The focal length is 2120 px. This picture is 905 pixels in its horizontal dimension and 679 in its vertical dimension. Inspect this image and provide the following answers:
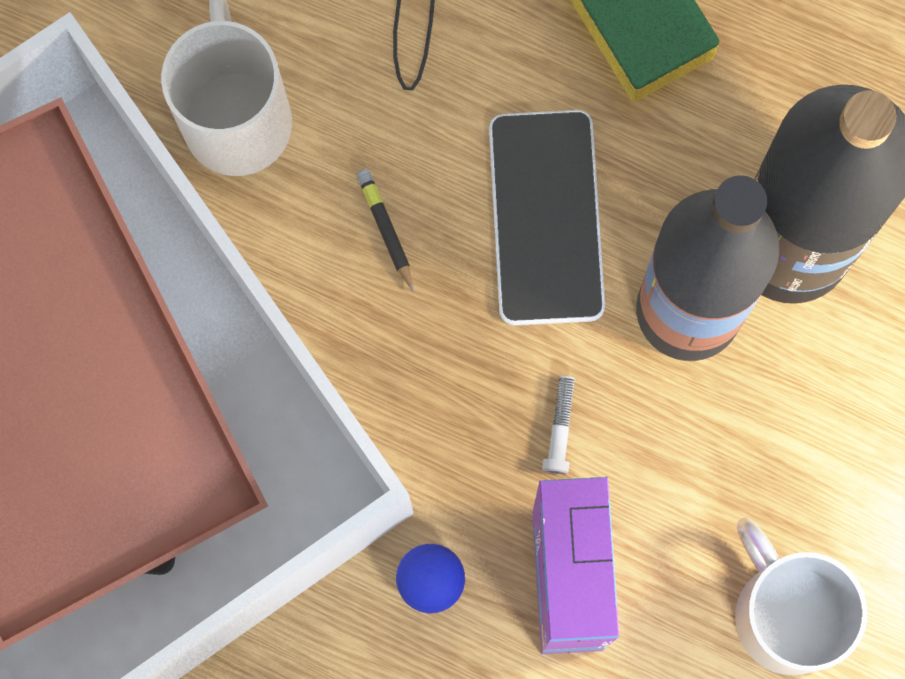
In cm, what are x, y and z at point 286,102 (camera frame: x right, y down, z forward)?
(-11.7, -16.8, 149.9)

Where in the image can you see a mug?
(227, 95)

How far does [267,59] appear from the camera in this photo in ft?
4.830

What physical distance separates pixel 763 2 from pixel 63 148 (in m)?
0.523

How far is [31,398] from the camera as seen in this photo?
139.3 cm

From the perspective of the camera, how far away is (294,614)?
57.99 inches

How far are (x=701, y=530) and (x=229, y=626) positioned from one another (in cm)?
33.7

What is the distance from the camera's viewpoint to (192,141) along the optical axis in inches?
58.08

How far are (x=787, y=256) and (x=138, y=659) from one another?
52.2cm

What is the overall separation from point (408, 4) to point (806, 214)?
1.316 feet

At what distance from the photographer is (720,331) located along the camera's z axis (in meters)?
1.406

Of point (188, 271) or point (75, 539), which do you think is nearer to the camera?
point (75, 539)

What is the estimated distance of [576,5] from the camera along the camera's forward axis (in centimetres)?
154.4

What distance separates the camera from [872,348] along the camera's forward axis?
1.504 m

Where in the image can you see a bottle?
(708, 270)

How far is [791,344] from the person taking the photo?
4.939ft

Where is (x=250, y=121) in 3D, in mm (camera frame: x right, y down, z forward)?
(-136, -147, 1430)

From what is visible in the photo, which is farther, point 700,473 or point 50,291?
point 700,473
